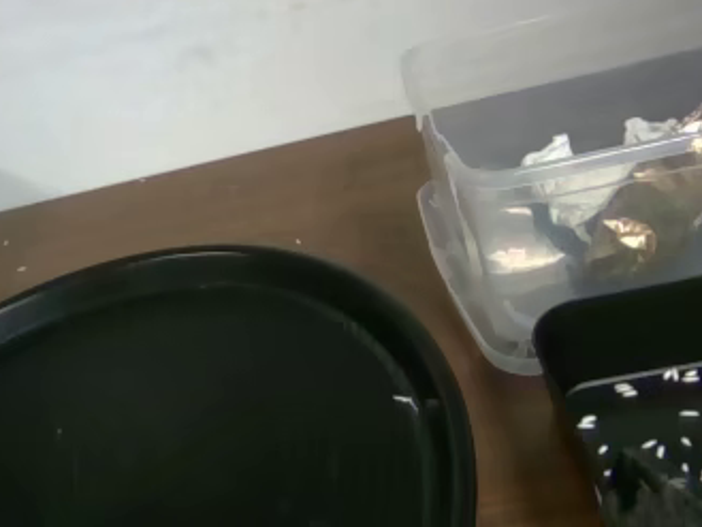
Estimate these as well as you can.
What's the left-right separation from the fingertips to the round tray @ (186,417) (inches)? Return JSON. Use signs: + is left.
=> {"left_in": 1.7}
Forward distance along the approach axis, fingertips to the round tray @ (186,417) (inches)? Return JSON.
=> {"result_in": 8.2}
